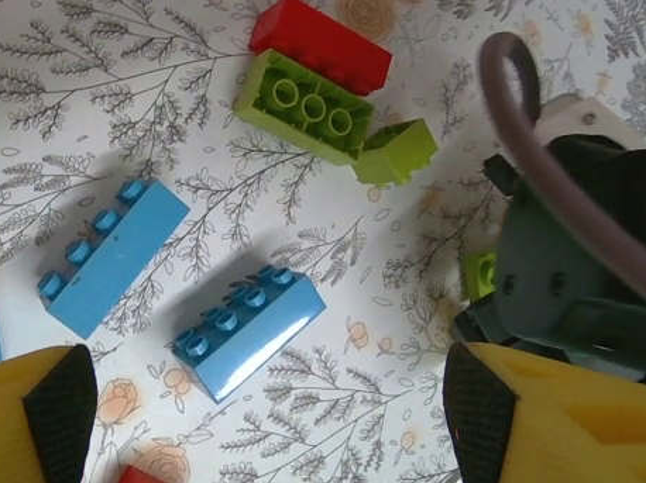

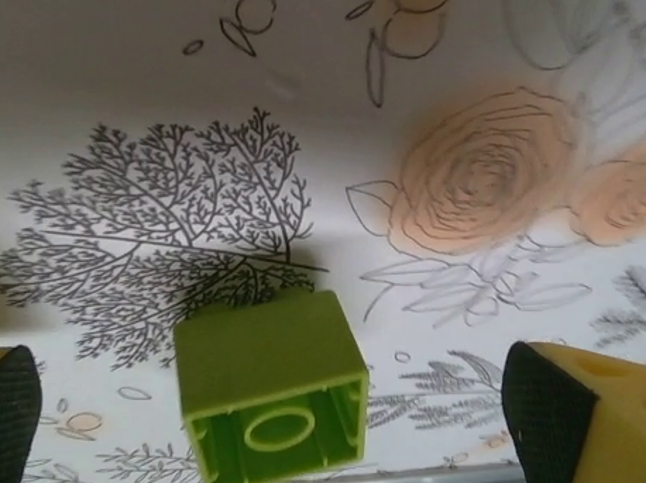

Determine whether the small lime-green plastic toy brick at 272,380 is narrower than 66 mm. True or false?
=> true
